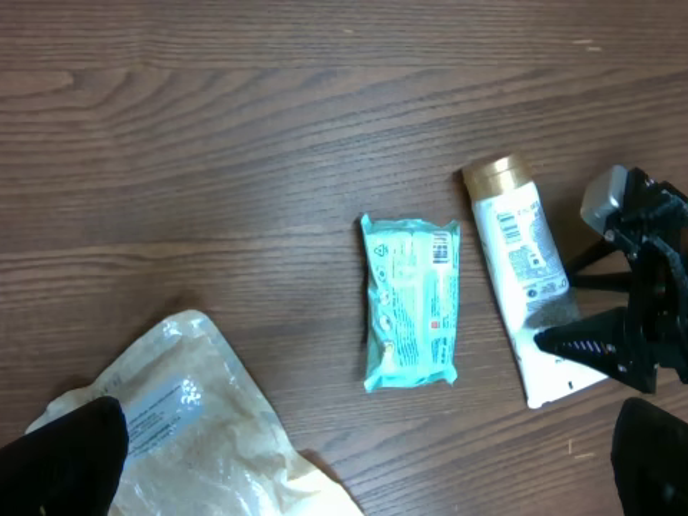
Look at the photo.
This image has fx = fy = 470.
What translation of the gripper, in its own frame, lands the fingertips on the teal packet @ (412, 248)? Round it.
Right by 4 cm, then down by 7 cm, then forward by 25 cm
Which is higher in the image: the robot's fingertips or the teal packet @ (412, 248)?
The teal packet @ (412, 248)
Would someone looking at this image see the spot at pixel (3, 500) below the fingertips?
Yes
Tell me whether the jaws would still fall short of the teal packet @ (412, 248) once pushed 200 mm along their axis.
Yes
